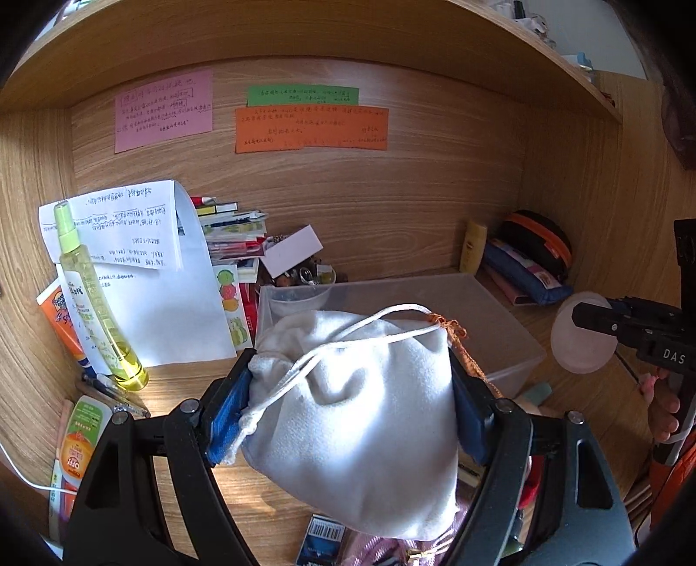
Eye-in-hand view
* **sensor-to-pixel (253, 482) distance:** 16.5 cm.
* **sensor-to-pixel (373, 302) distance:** 31.2 cm.
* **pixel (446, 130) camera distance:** 35.9 cm.
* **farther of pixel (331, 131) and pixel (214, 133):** Pixel (331, 131).
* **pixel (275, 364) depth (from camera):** 8.8 cm.
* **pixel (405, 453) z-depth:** 7.3 cm.
